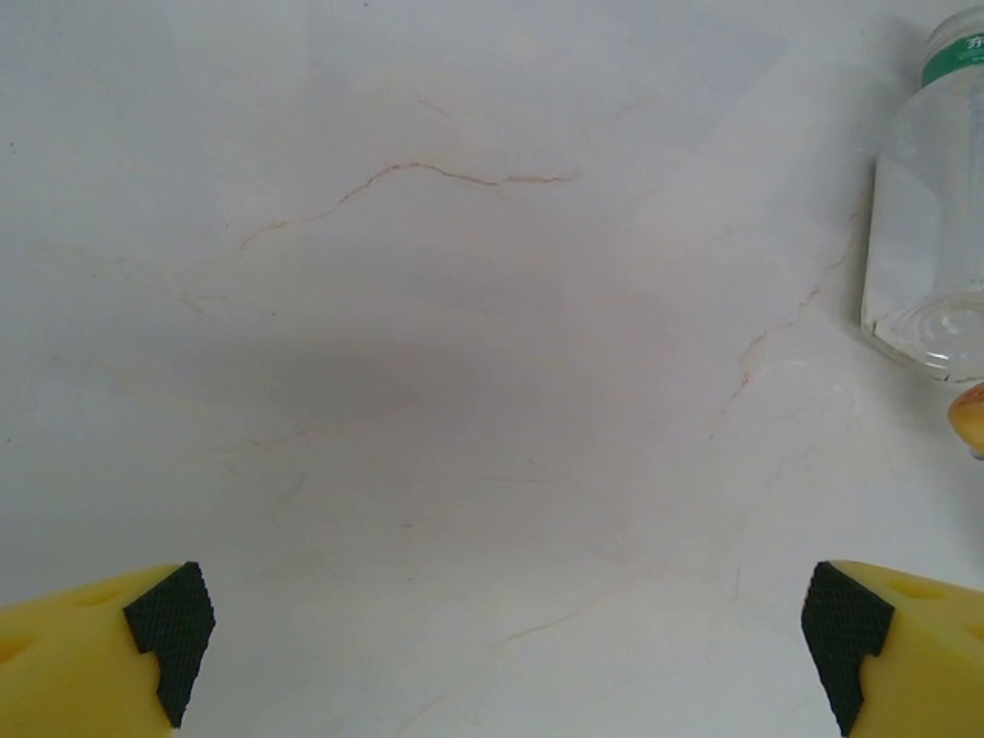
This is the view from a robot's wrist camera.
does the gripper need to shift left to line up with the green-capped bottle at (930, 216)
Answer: no
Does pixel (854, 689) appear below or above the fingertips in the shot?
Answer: below
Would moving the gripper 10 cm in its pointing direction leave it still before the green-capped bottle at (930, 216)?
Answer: yes
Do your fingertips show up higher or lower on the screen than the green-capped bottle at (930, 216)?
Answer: lower
